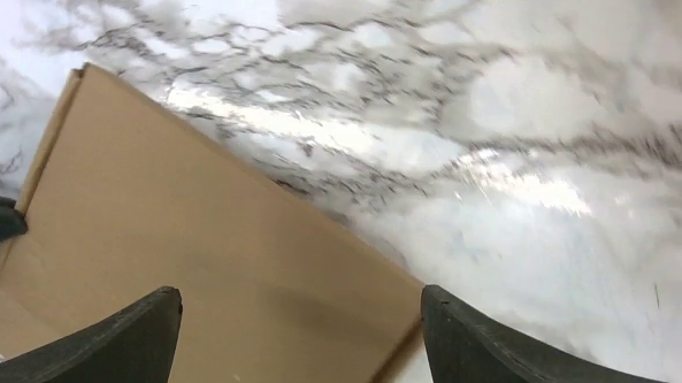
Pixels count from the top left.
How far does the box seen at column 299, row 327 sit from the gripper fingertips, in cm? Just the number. 6.1
